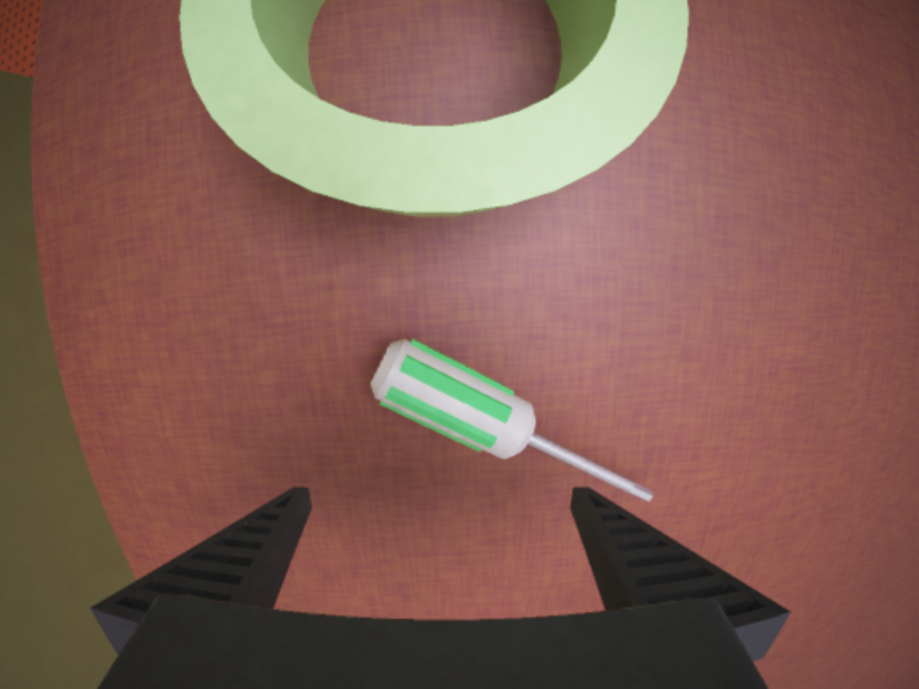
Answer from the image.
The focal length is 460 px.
The roll of tape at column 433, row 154 is the target. How far do I shift sideways and vertically to align?
A. left by 0 cm, down by 9 cm
B. left by 0 cm, up by 9 cm
B
If the end effector should aim straight at the point at column 51, row 189, what in-plane move is needed?
A. left by 15 cm, up by 10 cm
B. right by 15 cm, down by 10 cm
C. left by 15 cm, down by 10 cm
D. right by 15 cm, up by 10 cm
A
Is the pointing axis of your fingers within 1.1 cm of the screwdriver?
A. No
B. Yes
A
